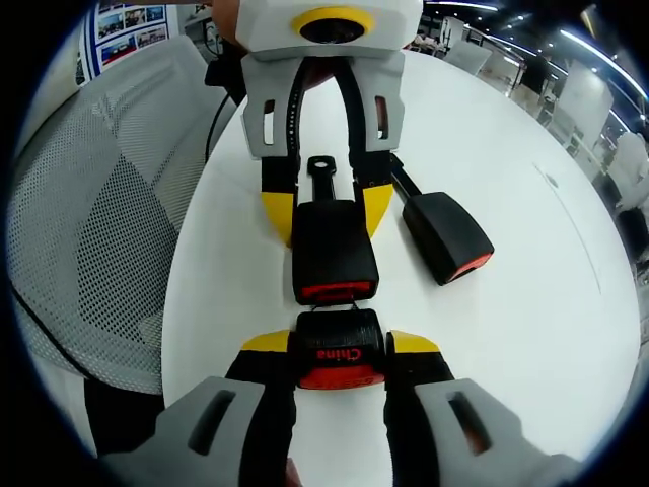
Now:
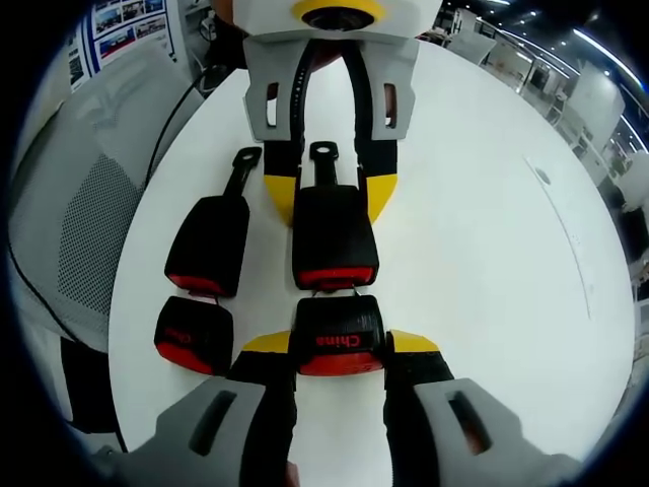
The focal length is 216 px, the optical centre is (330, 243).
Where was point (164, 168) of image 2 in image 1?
[219, 171]
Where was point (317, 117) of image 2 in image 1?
hidden
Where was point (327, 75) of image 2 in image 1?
hidden
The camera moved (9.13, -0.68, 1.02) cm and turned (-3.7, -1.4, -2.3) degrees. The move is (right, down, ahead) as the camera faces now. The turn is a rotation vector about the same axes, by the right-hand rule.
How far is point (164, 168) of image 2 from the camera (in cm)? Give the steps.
In image 1: (219, 171)
Lens distortion: too large to triangulate
Depth by eye: about 20.0 cm
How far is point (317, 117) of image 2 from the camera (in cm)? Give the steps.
In image 1: hidden, so can't triangulate
Depth by eye: about 24.2 cm
